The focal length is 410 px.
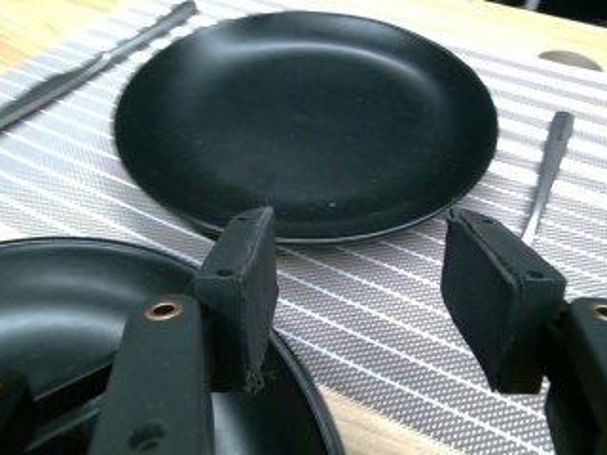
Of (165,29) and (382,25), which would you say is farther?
(165,29)

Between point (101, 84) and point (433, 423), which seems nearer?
point (433, 423)

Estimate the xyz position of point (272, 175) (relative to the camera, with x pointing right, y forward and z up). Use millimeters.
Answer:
(-16, 222, 28)

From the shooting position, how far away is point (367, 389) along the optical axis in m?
0.159

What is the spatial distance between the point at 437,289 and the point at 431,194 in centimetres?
4.6

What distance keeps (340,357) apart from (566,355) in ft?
0.361

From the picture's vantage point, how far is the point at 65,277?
16.0 centimetres

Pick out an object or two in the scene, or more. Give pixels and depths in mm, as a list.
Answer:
- fork (547, 171): 224 mm

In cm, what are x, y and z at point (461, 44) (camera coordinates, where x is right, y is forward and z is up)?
(12.9, 32.5, 14.8)

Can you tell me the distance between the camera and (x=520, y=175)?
0.231 meters

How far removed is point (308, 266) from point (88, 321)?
92 mm

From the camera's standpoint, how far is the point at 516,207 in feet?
0.706

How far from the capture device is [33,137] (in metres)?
0.256

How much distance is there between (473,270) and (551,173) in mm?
176

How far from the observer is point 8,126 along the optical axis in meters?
0.263

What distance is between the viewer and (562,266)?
0.628 feet

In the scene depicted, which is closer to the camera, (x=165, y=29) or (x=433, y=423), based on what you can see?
(x=433, y=423)

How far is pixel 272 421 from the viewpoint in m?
0.127
